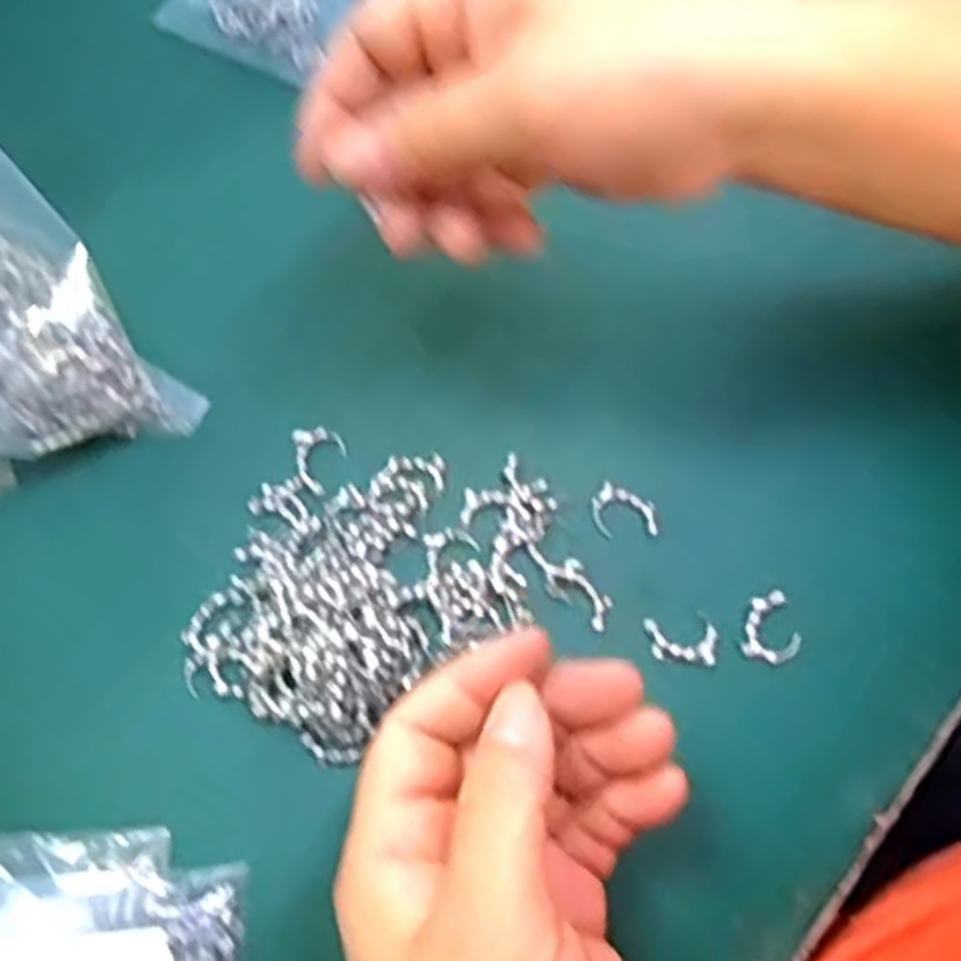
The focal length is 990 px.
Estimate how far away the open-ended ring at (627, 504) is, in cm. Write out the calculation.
Endpoints: (589, 511), (656, 511)
Real span ≈ 2.1 cm
Span in pixels = 656 − 589 = 67 px
Distance from the camera = focal length × real span ÷ span in pixels = 990 × 2.1 ÷ 67 = 31.0 cm
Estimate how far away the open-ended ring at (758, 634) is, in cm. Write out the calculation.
Endpoints: (773, 590), (773, 667)
Real span ≈ 2.4 cm
Span in pixels = 667 − 590 = 77 px
Distance from the camera = focal length × real span ÷ span in pixels = 990 × 2.4 ÷ 77 = 30.9 cm
